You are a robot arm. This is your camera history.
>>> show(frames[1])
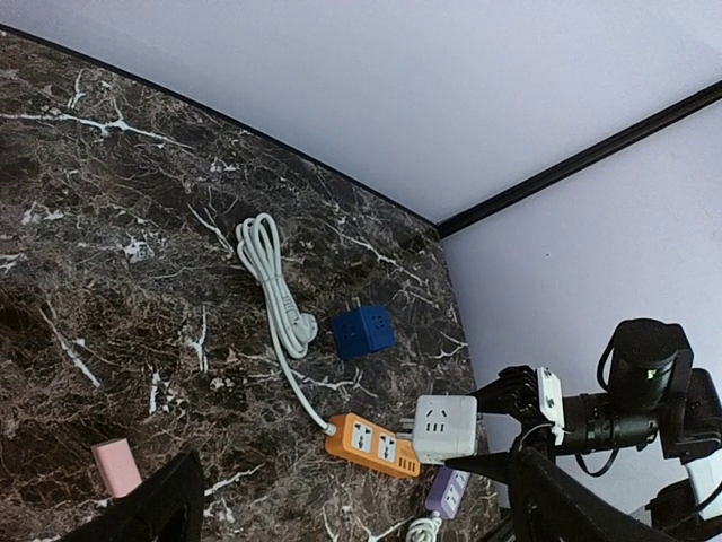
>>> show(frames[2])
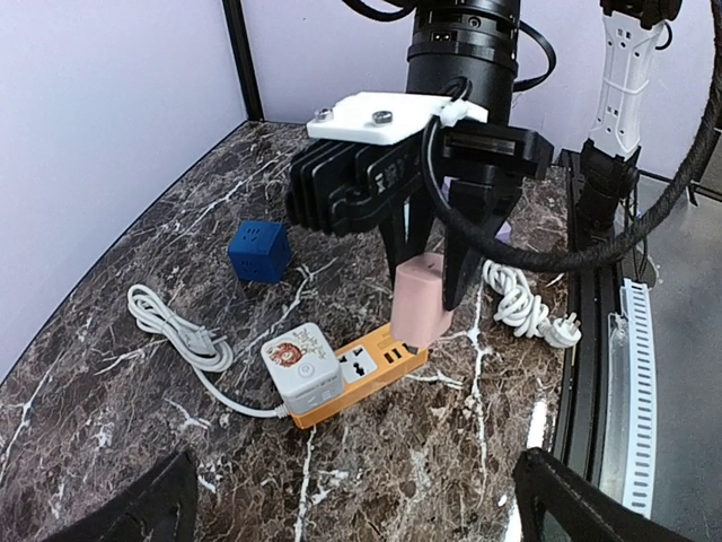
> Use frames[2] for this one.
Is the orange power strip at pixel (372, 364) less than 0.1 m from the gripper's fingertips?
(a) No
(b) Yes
a
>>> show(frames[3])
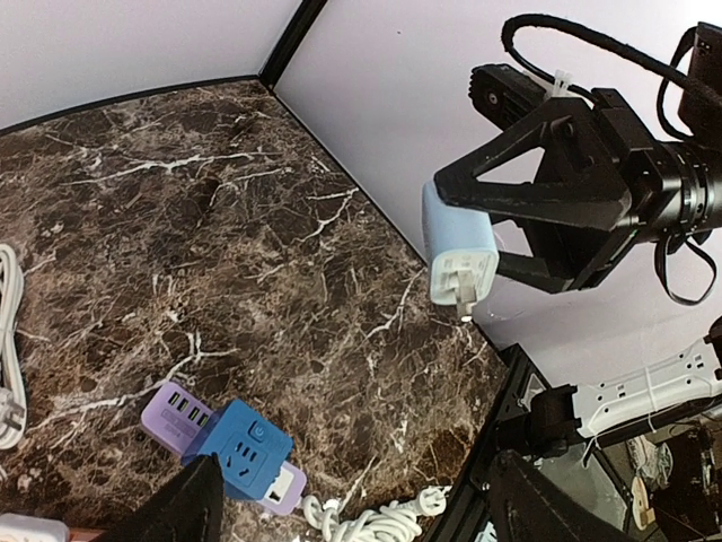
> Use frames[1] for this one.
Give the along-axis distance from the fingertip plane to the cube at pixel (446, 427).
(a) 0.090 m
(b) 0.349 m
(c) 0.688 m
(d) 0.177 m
d
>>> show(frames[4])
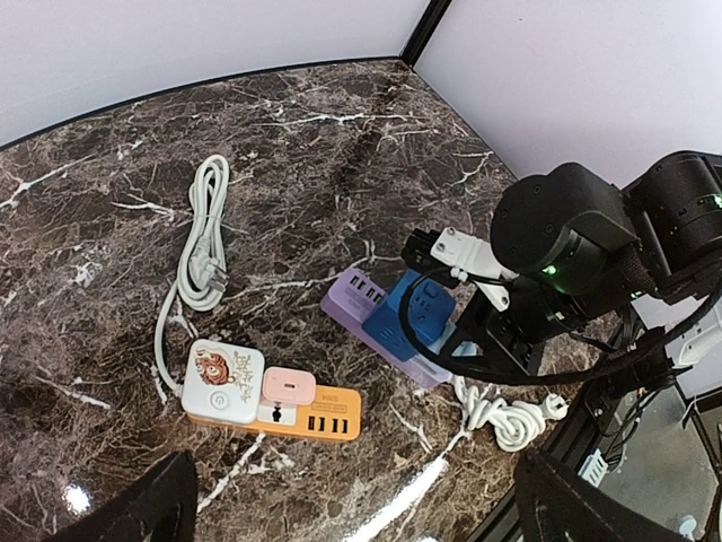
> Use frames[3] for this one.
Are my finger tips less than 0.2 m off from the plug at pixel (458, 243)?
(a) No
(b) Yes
b
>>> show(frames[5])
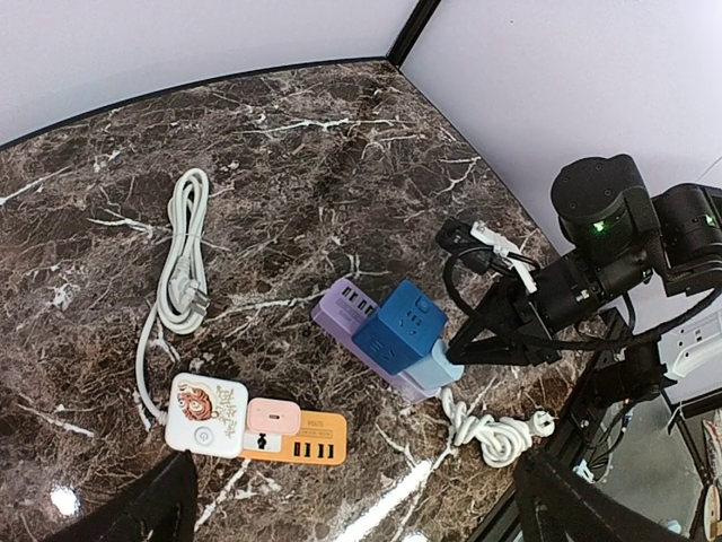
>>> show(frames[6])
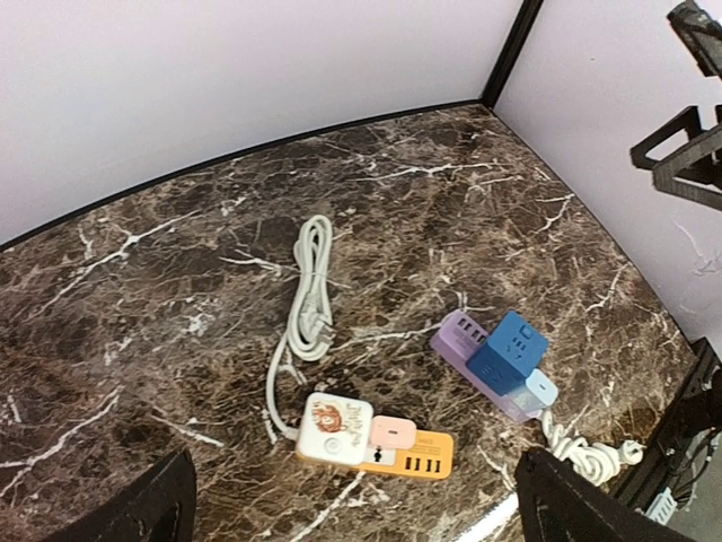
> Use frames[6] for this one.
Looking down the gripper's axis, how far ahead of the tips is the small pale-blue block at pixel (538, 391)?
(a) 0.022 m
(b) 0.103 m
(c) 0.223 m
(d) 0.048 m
c
